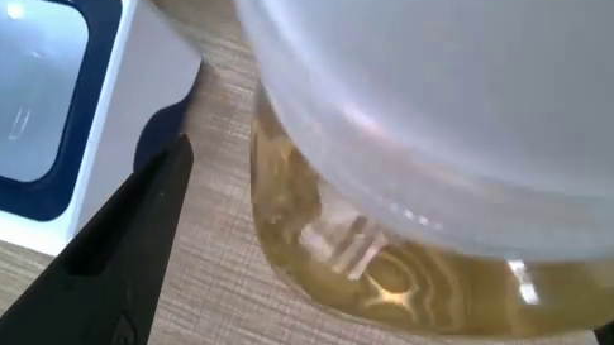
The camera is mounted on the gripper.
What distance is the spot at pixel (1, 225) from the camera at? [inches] Maybe 5.3 in.
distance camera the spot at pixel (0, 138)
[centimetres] It's roughly 14.2 cm from the lens.
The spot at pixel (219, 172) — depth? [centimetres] Estimated at 19.5 cm.
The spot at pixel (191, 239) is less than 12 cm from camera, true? no
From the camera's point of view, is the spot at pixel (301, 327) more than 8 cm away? yes
